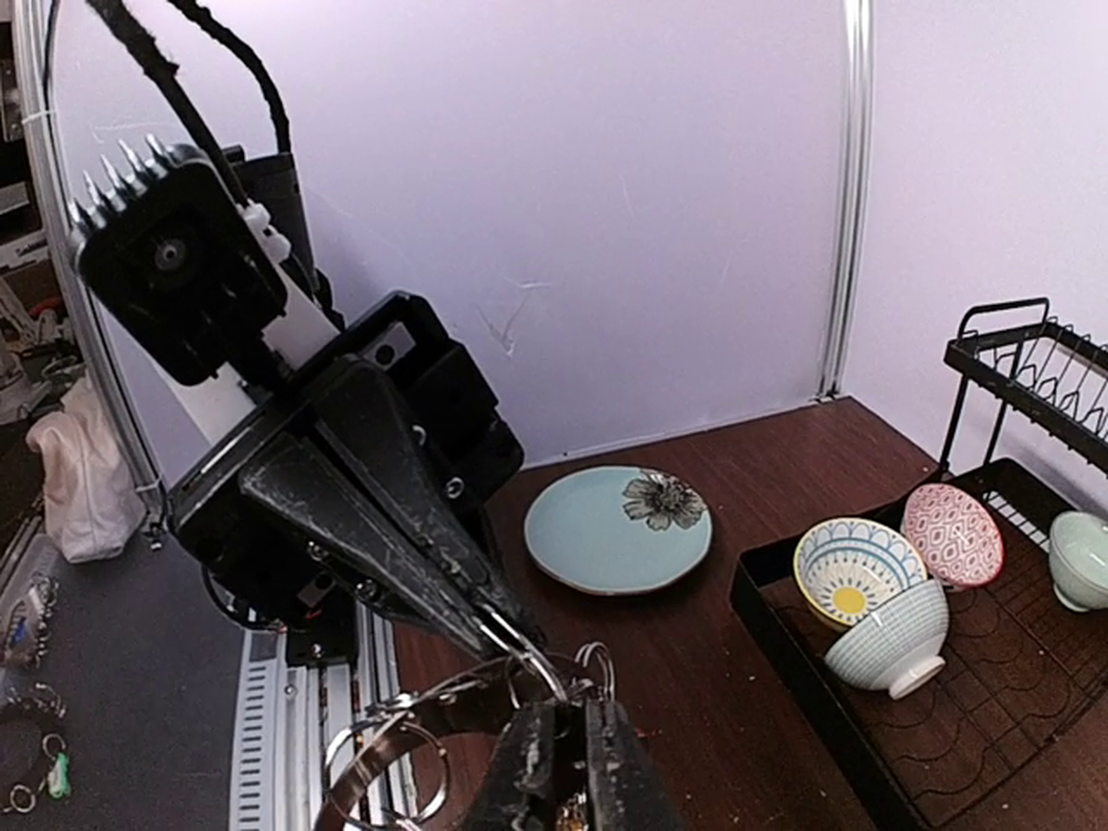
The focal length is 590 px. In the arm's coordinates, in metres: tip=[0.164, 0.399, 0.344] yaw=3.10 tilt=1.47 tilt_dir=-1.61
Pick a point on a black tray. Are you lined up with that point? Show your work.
Black tray: pixel (921, 757)
Where the gripper would land if it went straight down: (571, 725)
Error right in the image ≈ 0.253 m
Error up in the image ≈ 0.110 m (measured parallel to the ground, though from here the point appears below the landing spot)
Image right, in the arm's axes = (cos(yaw), sin(yaw)) = (cos(3.10), sin(3.10)) = (-0.999, 0.042)
Image up, in the arm's axes = (-sin(yaw), cos(yaw)) = (-0.042, -0.999)
Move = error right × image right + error up × image up = 0.253 × (-0.999, 0.042) + 0.110 × (-0.042, -0.999) = (-0.257, -0.099) m
New position = tip + move = (0.164, 0.399) + (-0.257, -0.099) = (-0.093, 0.300) m
Length of the move = √((-0.257)² + (-0.099)²) = 0.275 m
Lined up (within 0.02 m)? 0.275 ≥ 0.02, so no
